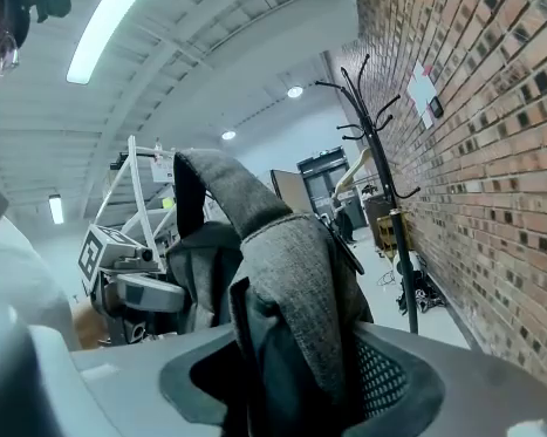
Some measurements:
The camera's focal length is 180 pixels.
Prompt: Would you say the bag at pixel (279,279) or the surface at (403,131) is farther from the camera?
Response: The surface at (403,131)

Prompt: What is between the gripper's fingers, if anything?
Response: Grey fabric item

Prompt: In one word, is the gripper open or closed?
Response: Open

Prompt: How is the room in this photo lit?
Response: It is lit by bright ceiling lights.

